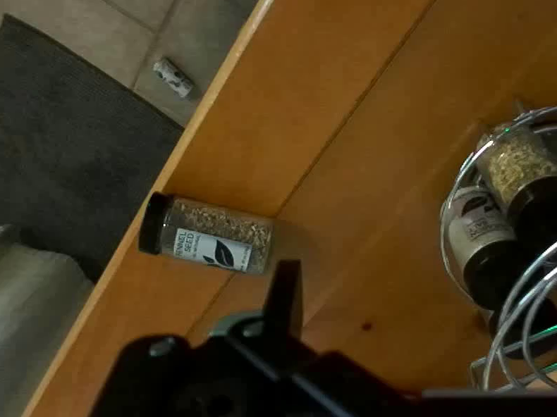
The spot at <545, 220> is 11 cm above the table.
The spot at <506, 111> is 0 cm above the table.
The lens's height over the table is 34 cm.
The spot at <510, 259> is 10 cm above the table.
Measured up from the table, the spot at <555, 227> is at 11 cm.
